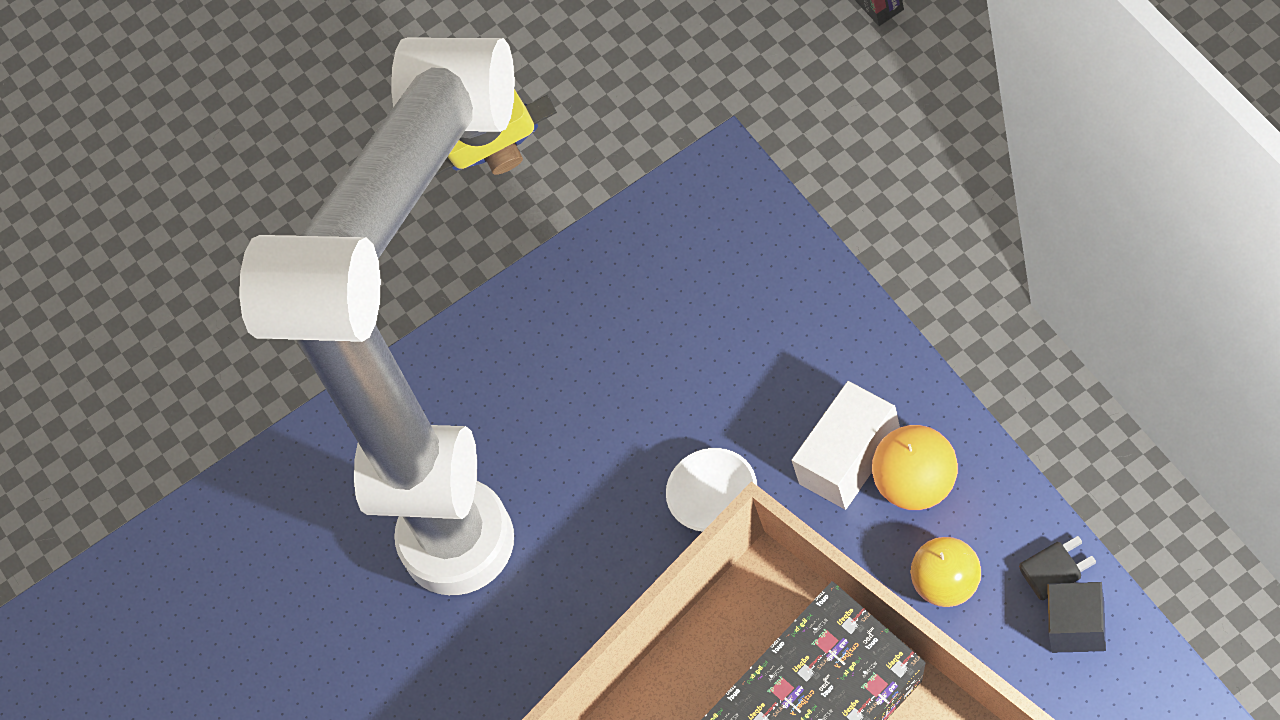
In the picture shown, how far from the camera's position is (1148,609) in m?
2.474

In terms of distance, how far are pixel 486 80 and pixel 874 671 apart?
588 mm

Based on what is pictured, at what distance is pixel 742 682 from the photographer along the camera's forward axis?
2420mm

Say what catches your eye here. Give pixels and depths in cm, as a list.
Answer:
- box (844, 445): 254.4 cm
- plug (1053, 567): 248.7 cm

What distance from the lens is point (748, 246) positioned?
8.913ft

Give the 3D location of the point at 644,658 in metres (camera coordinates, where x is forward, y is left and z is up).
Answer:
(2.537, -0.004, -0.260)

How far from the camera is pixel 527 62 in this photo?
3.771 meters

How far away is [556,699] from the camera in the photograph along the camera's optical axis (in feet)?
8.057

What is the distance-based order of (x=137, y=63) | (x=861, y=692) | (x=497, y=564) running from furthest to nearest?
(x=137, y=63)
(x=497, y=564)
(x=861, y=692)

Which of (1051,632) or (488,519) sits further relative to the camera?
(488,519)

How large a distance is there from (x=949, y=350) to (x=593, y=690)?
1084mm

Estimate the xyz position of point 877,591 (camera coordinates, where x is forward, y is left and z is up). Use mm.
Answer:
(2447, -199, -194)

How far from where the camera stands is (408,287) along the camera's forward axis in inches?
143.46

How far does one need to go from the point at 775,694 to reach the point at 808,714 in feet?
0.105

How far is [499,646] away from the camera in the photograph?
2572 millimetres

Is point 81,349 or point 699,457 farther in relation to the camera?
point 81,349

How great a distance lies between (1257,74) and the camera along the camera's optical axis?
3558mm

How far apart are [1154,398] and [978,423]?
2.333 feet
